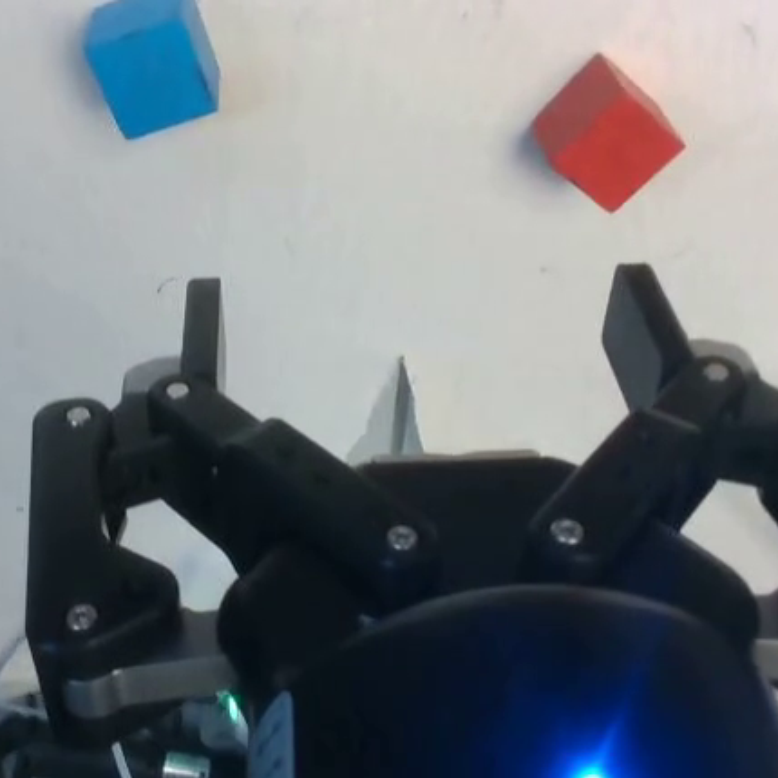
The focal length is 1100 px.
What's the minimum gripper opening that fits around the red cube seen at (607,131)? Approximately 0.067 metres
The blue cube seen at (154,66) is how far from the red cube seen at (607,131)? Approximately 0.223 metres
